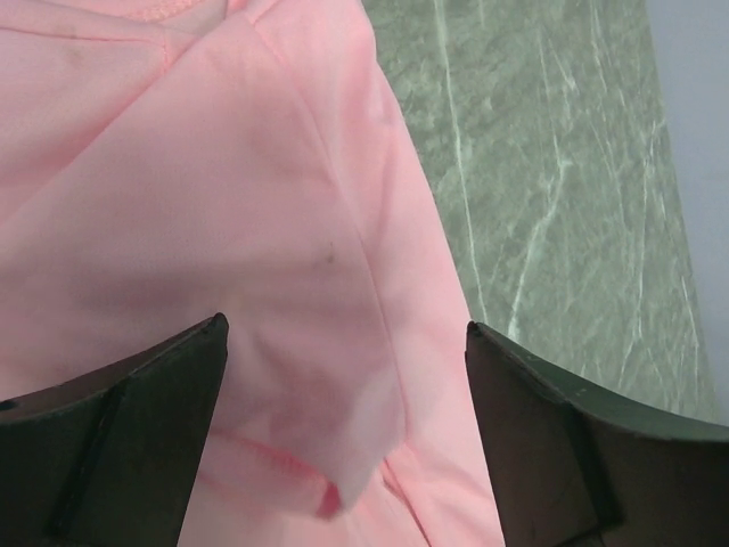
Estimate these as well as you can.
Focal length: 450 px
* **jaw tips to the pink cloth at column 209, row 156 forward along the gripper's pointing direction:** 5cm
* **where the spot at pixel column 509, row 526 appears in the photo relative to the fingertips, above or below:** below
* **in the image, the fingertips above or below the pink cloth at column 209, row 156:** below
